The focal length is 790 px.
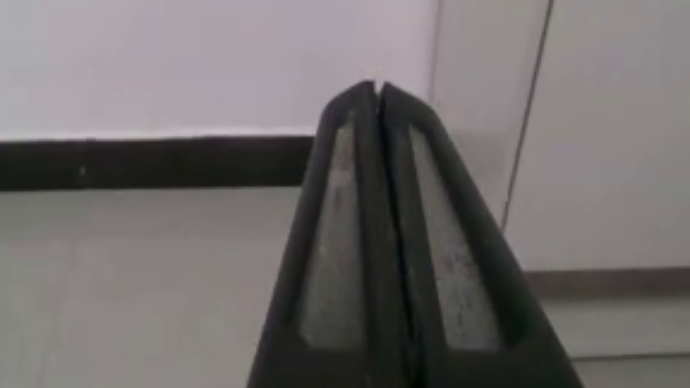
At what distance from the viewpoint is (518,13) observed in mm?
446

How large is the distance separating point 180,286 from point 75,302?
93mm

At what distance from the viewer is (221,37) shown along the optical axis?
69.0cm

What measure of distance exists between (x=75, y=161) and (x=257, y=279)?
21.3 cm

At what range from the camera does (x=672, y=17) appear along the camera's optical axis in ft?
1.48

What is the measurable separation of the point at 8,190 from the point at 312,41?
1.101 ft

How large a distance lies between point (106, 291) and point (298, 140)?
226 millimetres

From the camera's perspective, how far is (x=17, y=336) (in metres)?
0.67

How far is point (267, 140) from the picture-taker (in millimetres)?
757

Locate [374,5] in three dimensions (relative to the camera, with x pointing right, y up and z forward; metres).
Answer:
(0.025, 0.166, 0.684)

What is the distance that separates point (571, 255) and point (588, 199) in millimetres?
54

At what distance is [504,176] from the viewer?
0.53m

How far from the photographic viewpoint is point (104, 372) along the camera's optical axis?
2.133ft

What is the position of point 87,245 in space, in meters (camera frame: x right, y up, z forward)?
(-0.244, -0.048, 0.732)

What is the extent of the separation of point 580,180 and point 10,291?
49.6 cm

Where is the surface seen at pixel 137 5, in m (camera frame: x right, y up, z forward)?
(-0.180, 0.163, 0.662)

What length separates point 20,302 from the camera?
0.69 meters

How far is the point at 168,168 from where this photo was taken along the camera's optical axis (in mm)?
761
